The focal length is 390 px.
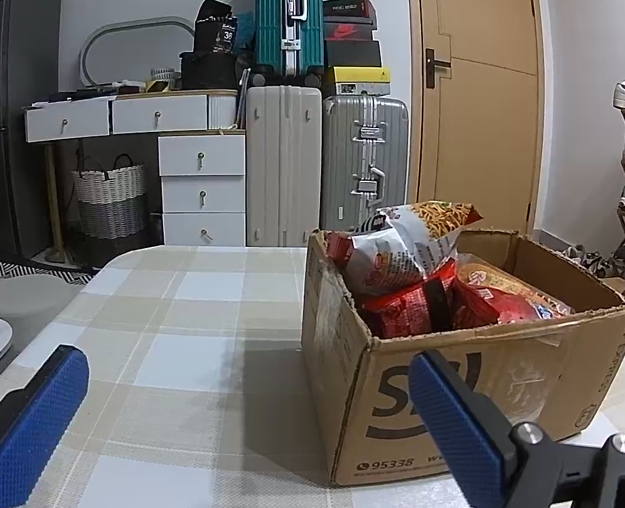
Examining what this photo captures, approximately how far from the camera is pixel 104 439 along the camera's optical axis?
0.198 metres

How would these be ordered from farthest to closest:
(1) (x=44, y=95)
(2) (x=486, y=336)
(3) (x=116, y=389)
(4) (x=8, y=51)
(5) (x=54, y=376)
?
(1) (x=44, y=95)
(4) (x=8, y=51)
(3) (x=116, y=389)
(2) (x=486, y=336)
(5) (x=54, y=376)

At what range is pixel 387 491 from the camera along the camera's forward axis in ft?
0.612

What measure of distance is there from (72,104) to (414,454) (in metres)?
1.603

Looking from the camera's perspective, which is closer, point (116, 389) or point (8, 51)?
point (116, 389)

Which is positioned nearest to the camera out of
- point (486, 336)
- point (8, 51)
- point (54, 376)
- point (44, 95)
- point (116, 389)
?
point (54, 376)

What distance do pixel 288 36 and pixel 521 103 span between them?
60.10 inches

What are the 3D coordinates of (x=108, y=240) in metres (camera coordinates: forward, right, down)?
(1.480, -0.861, -0.055)

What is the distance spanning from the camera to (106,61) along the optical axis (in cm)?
159.3

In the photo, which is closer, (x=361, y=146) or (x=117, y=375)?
(x=117, y=375)

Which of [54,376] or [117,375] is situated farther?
[117,375]

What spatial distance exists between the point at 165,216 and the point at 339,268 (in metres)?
1.406

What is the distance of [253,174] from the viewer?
4.832 feet

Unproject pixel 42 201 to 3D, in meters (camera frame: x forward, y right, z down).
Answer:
(1.502, -1.276, -0.243)

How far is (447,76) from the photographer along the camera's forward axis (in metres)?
1.902

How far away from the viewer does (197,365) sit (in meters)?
0.291

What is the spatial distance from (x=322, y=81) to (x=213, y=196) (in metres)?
0.665

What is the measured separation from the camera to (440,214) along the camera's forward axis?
0.237 meters

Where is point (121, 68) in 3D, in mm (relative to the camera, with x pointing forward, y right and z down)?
(1620, -941, -950)

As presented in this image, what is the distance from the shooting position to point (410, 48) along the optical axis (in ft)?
6.000

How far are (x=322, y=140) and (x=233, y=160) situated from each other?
1.168ft

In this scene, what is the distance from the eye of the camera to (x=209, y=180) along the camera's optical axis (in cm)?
145.6

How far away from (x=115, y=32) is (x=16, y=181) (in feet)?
3.027
